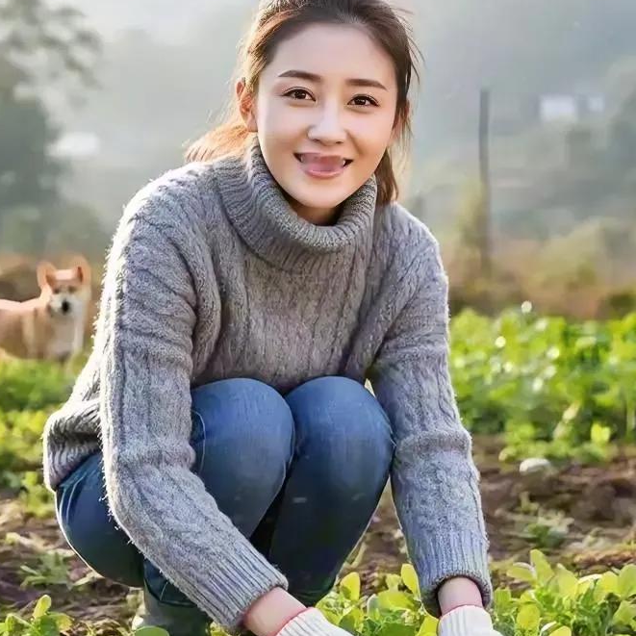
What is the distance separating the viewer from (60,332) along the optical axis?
5001 mm

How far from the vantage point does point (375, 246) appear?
1918mm

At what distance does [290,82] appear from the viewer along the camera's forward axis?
1.74 meters

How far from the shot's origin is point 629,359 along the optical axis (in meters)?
3.92

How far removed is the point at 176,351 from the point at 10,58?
4.90m

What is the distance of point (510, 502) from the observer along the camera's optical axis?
3.04m

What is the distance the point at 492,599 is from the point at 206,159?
744 millimetres

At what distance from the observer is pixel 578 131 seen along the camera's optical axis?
593 cm

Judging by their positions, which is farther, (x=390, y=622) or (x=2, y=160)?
(x=2, y=160)

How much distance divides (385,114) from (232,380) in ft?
1.34

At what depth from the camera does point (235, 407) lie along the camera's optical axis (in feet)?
5.62

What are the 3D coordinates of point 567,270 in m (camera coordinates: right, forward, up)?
(1.10, 5.85, 0.21)

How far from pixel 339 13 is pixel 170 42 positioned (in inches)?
188

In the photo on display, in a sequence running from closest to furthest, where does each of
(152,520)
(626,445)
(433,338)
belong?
(152,520)
(433,338)
(626,445)

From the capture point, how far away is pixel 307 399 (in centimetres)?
179

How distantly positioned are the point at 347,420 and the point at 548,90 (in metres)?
4.55

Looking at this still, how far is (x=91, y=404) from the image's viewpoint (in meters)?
1.82

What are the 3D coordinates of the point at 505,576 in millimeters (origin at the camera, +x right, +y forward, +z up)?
(343, 2438, -474)

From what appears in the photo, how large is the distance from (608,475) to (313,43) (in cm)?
177

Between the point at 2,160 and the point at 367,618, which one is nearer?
the point at 367,618

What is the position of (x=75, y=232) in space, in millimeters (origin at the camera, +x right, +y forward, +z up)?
(-1100, 6096, 389)

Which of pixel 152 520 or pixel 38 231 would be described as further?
pixel 38 231

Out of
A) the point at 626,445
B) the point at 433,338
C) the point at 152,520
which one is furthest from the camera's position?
the point at 626,445
